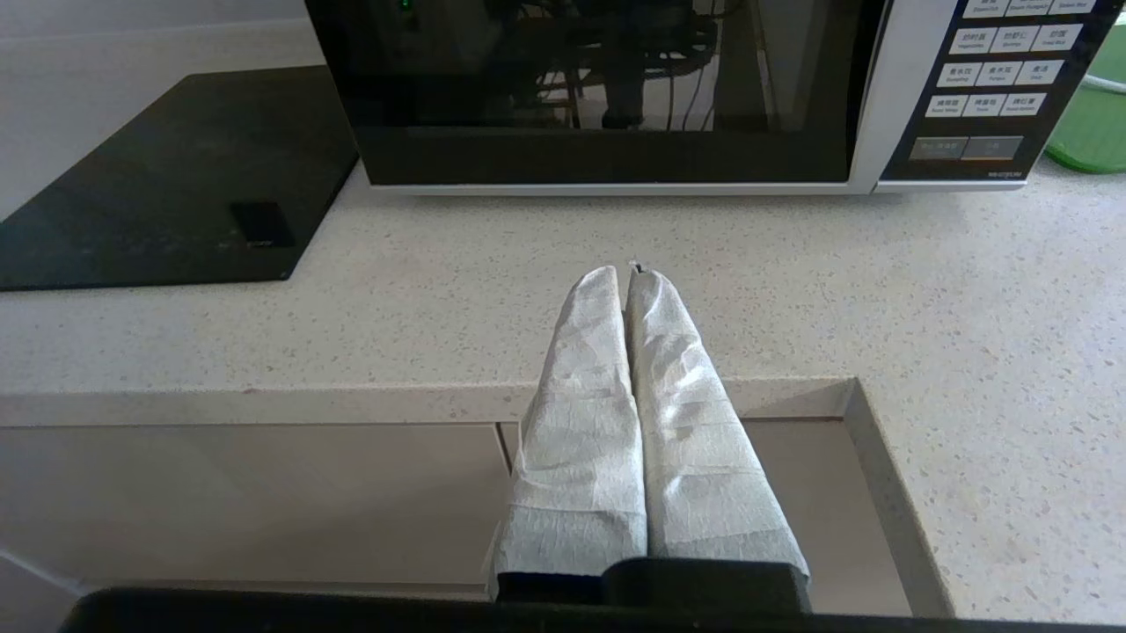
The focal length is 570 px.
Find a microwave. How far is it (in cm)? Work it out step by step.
Position in the image: (517, 98)
Endpoints: (339, 97), (1071, 97)
Size in the image = 1071 - 339 = 732 px
Physical size ≈ 50.5 cm
Depth = focal length · physical size / size in the image = 570 · 50.5 / 732 = 39.3 cm
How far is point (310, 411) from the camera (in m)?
0.386
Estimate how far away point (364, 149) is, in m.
0.453
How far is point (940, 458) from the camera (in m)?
0.303
